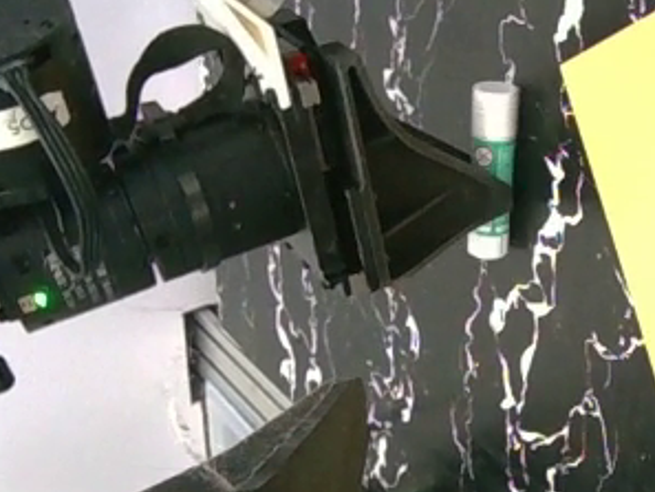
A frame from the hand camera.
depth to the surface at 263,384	79.7cm
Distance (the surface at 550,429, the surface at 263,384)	36.7cm
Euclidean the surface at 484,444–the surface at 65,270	26.1cm
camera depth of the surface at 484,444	52.3cm
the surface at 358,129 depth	36.3cm
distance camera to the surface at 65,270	35.6cm
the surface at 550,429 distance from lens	46.7cm
